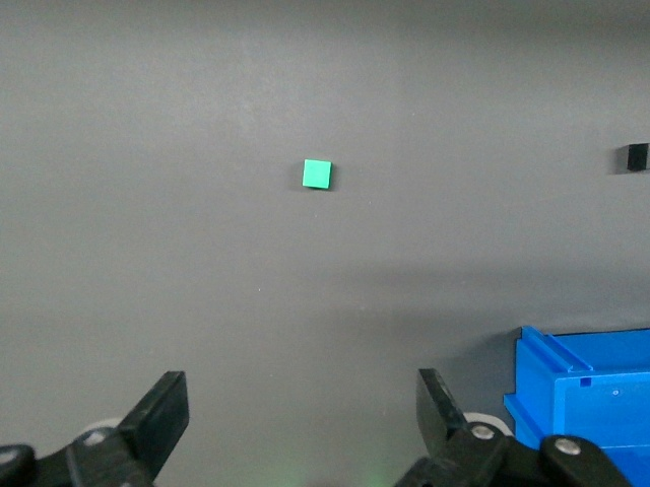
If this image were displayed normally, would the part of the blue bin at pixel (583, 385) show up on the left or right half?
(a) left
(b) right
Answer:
b
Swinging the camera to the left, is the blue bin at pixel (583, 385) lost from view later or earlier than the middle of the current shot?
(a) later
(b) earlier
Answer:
b
